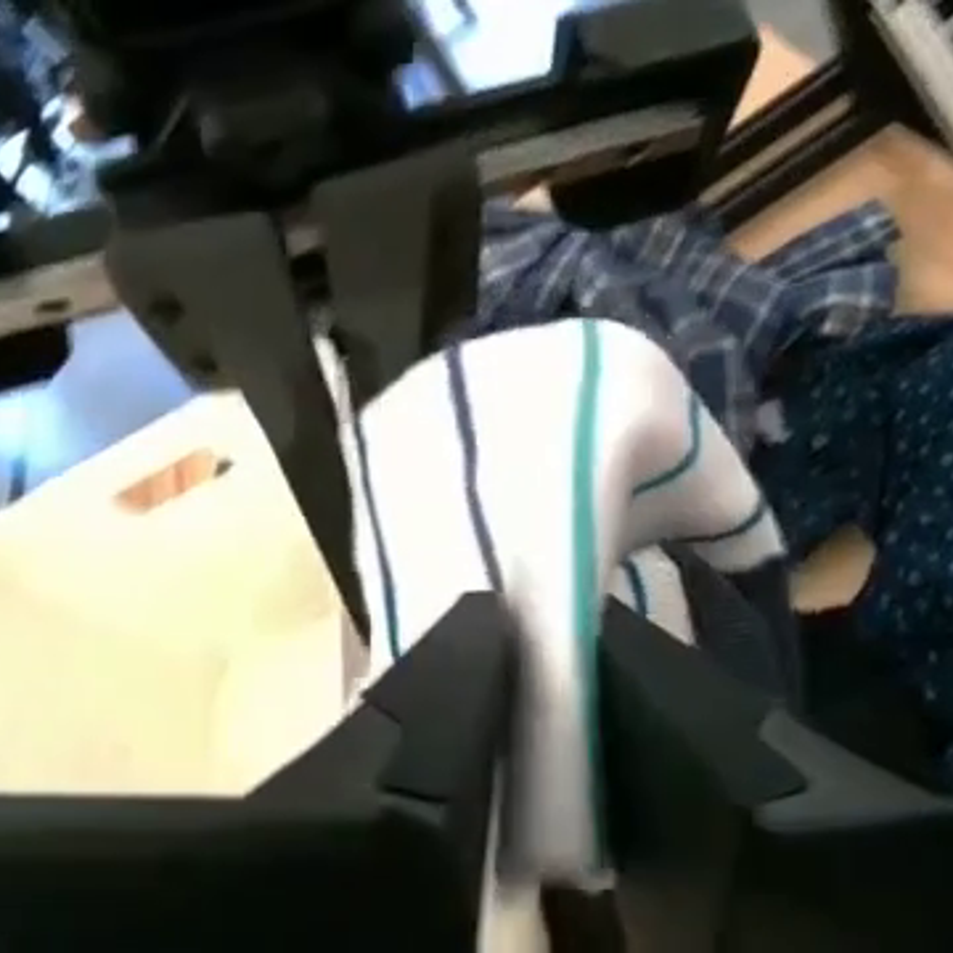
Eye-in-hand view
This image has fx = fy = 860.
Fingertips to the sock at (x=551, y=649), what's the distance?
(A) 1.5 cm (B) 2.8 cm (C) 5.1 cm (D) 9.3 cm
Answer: (A)
